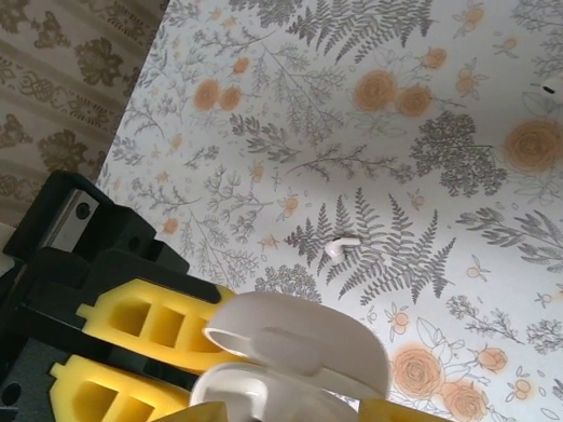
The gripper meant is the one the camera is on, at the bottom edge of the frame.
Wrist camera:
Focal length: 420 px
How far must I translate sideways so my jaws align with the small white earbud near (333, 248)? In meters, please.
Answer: Right: 0.042 m.
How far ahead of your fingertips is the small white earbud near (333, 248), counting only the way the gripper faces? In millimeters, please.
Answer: Around 273 mm.
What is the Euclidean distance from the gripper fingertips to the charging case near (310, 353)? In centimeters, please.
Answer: Around 1.7 cm.
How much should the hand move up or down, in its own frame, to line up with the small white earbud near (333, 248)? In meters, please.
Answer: Down: 0.079 m.
